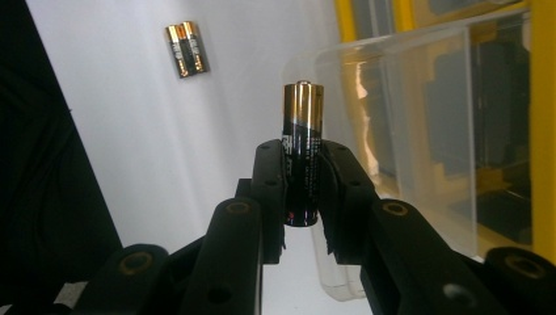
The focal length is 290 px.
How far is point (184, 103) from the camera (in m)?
0.297
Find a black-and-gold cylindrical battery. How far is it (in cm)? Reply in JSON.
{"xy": [302, 129], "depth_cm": 9.8}
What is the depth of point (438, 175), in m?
0.210
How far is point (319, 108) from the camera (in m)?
0.099
